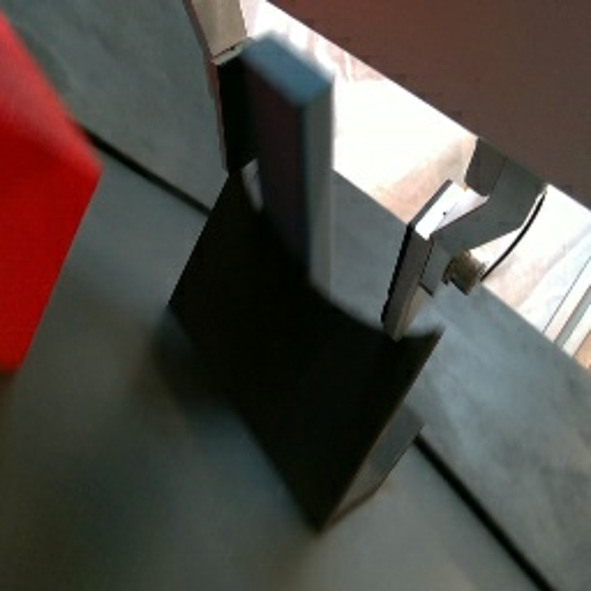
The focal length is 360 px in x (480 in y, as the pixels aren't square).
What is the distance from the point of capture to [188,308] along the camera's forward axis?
0.192m

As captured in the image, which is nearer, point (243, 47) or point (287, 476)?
point (243, 47)

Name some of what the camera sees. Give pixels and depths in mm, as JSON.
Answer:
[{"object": "bar", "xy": [301, 162], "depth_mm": 129}]

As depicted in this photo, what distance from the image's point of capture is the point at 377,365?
0.454 feet

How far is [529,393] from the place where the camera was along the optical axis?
36.6 cm

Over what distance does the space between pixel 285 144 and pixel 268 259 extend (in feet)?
0.160

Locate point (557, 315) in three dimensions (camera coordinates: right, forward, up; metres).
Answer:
(0.345, 0.459, -0.017)

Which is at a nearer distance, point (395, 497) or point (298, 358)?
point (298, 358)

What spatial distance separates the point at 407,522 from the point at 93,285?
0.612ft

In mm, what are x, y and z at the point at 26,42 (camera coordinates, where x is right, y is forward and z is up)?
(-210, 288, 154)

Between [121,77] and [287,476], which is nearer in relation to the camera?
[287,476]

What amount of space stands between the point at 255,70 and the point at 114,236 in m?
0.131

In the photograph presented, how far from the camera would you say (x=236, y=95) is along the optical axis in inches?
5.31

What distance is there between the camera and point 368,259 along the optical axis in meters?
0.462

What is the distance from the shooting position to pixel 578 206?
0.492m

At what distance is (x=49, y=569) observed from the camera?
7.1 cm

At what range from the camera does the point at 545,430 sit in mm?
344

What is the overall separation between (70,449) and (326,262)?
4.41 inches
